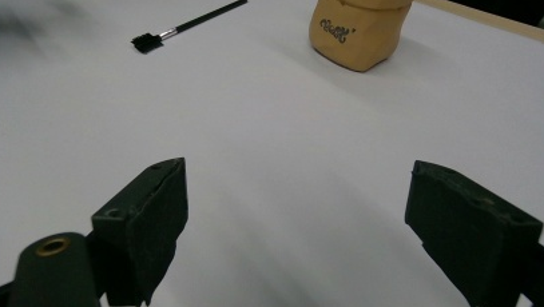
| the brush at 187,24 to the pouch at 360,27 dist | 19.8 centimeters |
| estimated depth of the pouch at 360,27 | 24.3 centimeters |
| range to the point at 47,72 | 27.1 centimeters |
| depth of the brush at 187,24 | 33.2 centimeters |
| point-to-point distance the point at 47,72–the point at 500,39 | 46.9 centimeters |
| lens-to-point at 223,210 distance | 17.6 centimeters |
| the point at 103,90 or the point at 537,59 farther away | the point at 537,59 |
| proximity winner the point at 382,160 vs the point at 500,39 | the point at 382,160 |
